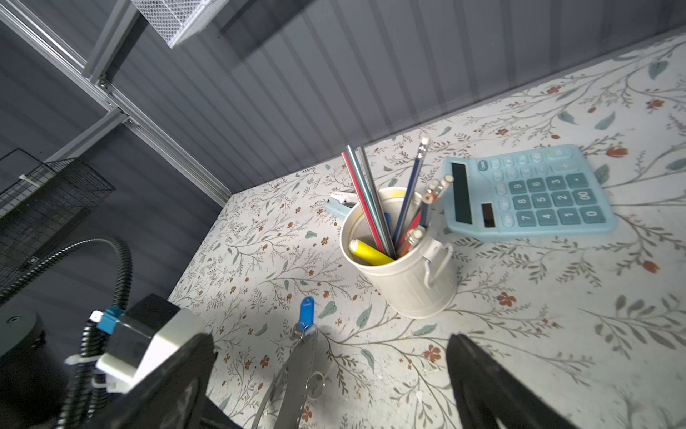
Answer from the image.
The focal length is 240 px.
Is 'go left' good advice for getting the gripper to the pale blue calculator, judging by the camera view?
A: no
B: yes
A: no
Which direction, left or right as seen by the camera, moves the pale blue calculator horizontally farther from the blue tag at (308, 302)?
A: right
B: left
A: right
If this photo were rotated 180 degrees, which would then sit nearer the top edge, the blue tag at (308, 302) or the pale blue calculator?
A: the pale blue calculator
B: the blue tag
B: the blue tag
